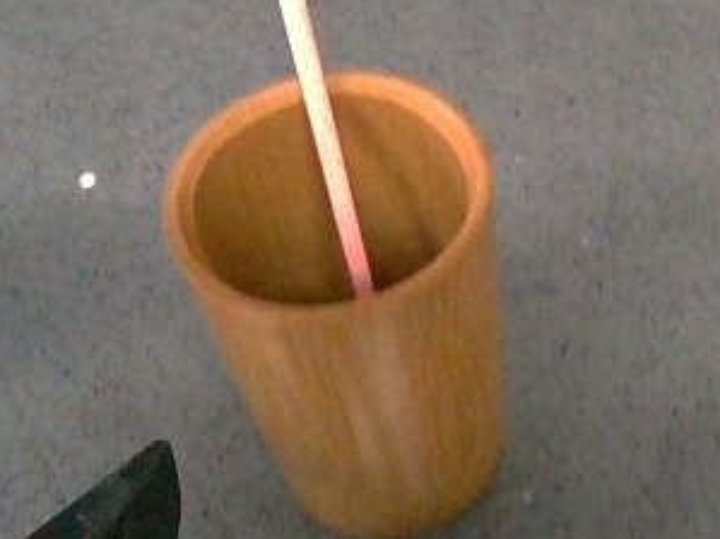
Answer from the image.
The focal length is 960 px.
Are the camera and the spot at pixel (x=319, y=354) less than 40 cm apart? Yes.
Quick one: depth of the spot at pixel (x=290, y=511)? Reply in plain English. The distance between the camera and the spot at pixel (x=290, y=511) comes out to 32.5 cm.
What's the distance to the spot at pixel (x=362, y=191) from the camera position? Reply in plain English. The spot at pixel (x=362, y=191) sits 28.0 cm from the camera.
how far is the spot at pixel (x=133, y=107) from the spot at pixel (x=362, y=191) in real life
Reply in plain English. The distance of the spot at pixel (x=362, y=191) from the spot at pixel (x=133, y=107) is about 21.1 cm.
